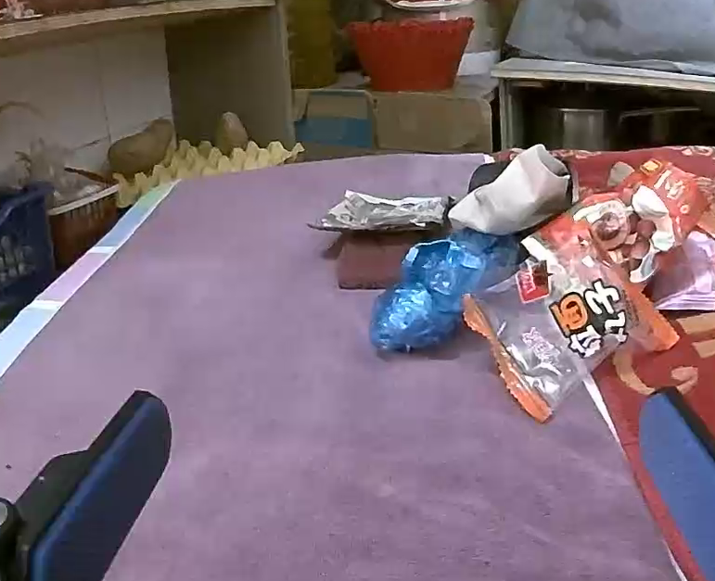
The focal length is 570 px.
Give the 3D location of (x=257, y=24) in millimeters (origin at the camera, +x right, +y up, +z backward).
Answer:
(-179, 452, -899)

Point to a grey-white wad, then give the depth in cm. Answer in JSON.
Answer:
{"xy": [519, 194], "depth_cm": 32.5}

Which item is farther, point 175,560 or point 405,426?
point 405,426

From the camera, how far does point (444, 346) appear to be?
30.6 centimetres

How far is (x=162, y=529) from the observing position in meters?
0.204

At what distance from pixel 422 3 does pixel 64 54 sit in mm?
694

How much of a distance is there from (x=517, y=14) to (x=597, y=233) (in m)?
0.945

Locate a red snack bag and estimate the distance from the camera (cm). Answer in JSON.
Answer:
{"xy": [622, 232], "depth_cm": 29.6}

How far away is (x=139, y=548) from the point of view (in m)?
0.195

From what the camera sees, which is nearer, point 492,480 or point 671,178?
point 492,480

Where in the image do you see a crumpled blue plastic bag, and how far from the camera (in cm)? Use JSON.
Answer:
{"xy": [436, 288], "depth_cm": 28.1}

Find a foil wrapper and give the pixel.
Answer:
[378,212]

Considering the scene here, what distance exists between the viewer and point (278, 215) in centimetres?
50.9

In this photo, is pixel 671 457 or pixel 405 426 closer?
pixel 671 457

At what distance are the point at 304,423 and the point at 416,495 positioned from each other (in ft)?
0.223

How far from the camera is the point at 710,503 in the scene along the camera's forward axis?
7.6 cm

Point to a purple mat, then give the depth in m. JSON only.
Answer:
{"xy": [263, 479], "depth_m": 0.228}

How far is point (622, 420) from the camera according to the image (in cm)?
23.2

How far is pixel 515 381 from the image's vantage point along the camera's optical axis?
0.251 metres

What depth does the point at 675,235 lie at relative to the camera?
0.908 ft

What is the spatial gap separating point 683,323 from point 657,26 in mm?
816

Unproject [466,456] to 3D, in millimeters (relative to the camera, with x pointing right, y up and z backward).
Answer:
(44, -70, -230)
